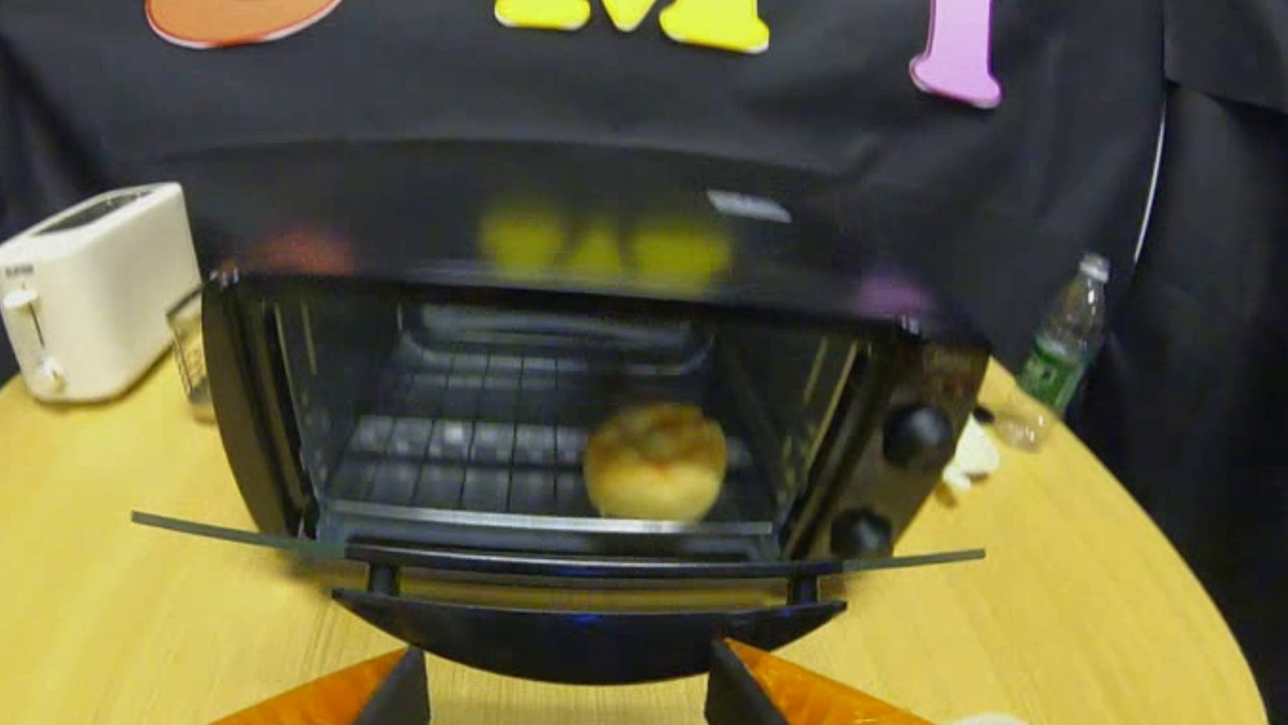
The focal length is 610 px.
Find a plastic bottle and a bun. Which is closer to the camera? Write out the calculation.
Plastic bottle: pixel (1073, 320), depth ≈ 38.7 cm
Bun: pixel (651, 459), depth ≈ 26.5 cm
Compare the depths: 26.5 < 38.7
Answer: bun
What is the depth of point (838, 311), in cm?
20.9
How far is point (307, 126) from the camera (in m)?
0.571
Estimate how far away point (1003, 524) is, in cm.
36.5
